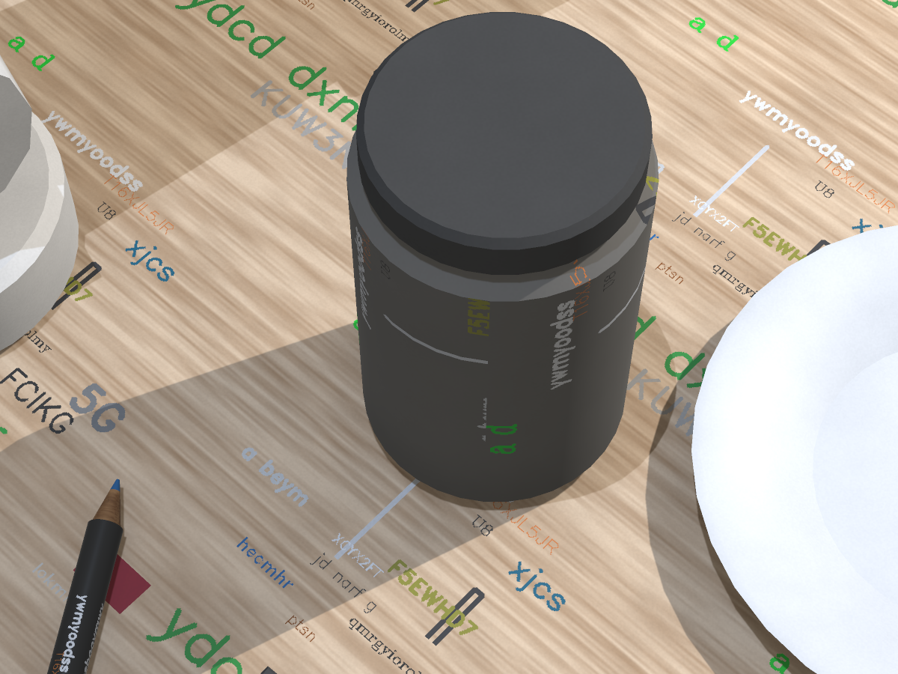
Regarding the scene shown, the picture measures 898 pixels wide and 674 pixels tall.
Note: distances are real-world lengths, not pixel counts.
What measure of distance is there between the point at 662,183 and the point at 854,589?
0.502ft

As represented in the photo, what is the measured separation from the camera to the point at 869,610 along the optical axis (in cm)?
55.8

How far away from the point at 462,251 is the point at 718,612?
0.509 feet

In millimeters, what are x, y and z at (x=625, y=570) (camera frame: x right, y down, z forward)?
(51, 67, 573)

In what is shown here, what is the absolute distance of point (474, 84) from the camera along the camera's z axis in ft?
1.62

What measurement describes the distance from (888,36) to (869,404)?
0.15m

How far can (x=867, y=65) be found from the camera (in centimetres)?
66.8

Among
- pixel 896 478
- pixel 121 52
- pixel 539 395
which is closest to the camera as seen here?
pixel 539 395

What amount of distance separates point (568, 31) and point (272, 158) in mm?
173

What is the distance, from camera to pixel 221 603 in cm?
56.8

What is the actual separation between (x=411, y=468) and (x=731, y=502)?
0.305 ft

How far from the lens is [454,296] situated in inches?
19.09

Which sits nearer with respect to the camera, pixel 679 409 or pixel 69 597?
pixel 69 597

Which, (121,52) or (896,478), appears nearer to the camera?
(896,478)

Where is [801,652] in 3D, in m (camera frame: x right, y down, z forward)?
(0.097, 0.086, 0.543)

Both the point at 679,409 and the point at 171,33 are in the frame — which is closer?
the point at 679,409

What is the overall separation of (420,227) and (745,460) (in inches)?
6.05

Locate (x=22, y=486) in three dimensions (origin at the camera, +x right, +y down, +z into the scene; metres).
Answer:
(-0.127, 0.044, 0.587)

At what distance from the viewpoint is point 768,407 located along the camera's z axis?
1.930ft

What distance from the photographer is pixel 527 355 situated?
0.51 metres

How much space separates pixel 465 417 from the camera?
536 mm

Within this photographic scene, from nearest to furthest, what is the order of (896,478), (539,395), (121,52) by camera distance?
(539,395) → (896,478) → (121,52)

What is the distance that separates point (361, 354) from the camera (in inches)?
22.44
